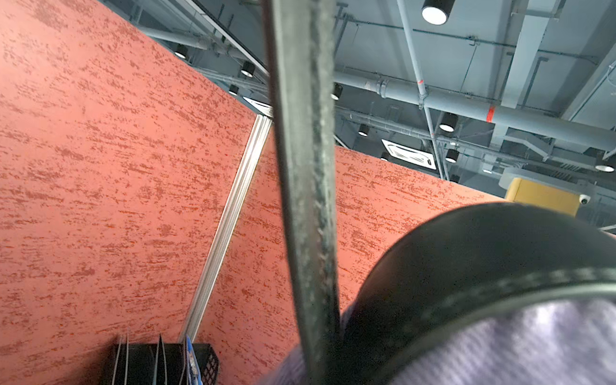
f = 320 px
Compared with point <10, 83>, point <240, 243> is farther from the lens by 19.3 inches.
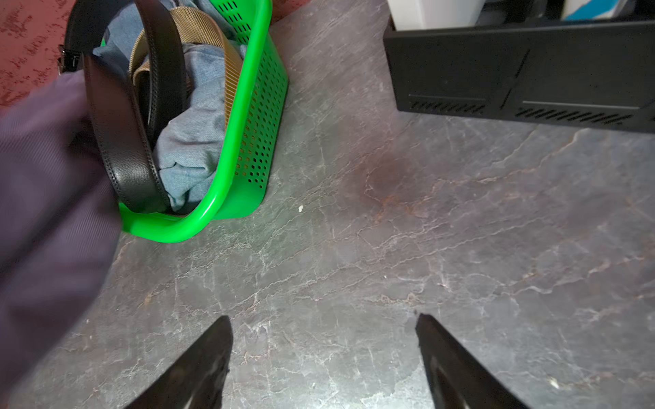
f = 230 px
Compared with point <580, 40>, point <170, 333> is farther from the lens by 7.5 inches.
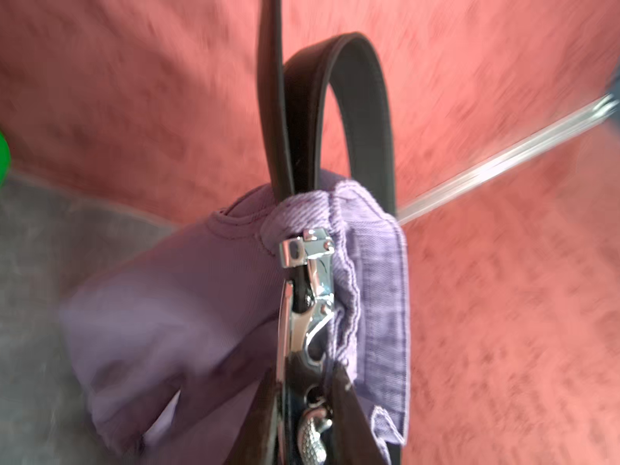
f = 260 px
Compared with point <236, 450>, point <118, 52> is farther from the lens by 10.8 inches.
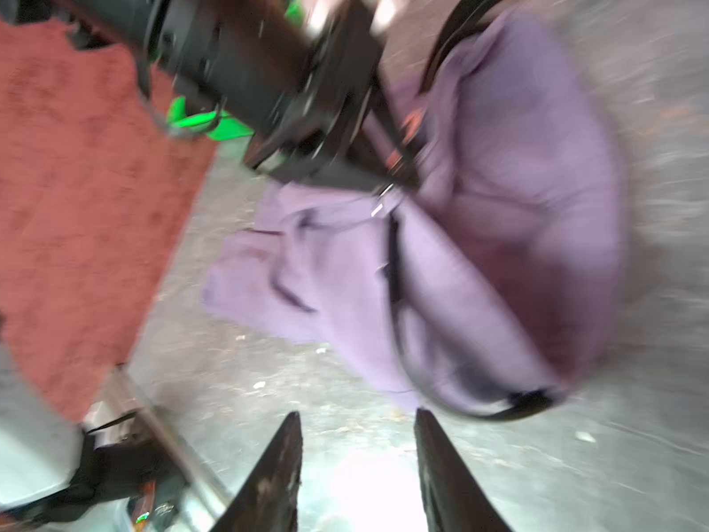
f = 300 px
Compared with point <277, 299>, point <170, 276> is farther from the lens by 11.6 inches.
